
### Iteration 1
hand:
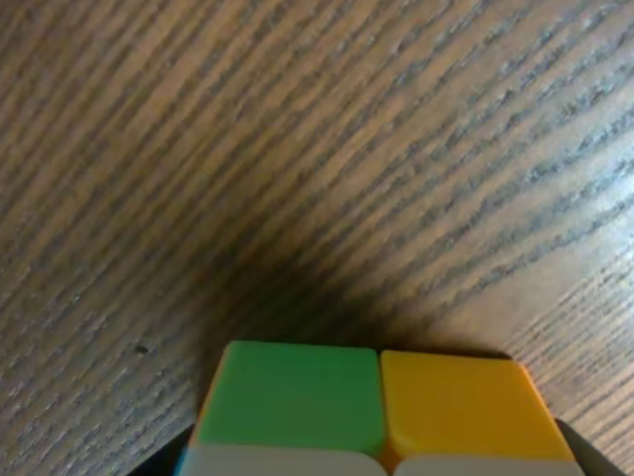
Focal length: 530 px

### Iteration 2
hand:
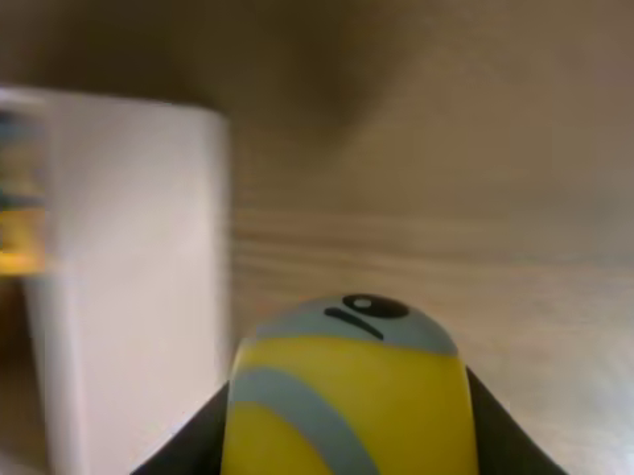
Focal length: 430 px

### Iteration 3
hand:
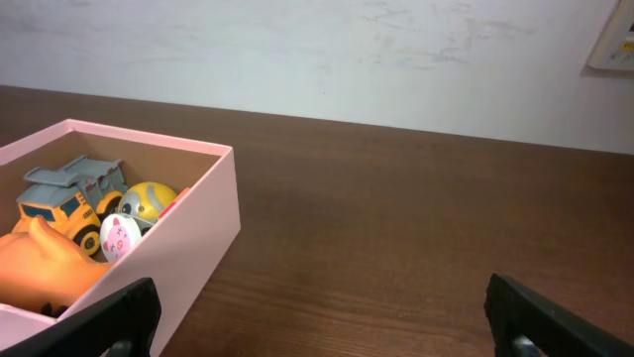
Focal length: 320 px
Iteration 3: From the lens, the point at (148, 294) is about 90 mm away.
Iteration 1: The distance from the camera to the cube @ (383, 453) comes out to 68 mm.
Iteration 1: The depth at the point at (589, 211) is 79 mm.
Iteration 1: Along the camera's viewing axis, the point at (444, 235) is 81 mm out.
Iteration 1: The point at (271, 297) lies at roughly 87 mm from the camera.
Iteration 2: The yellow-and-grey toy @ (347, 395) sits 71 mm from the camera.
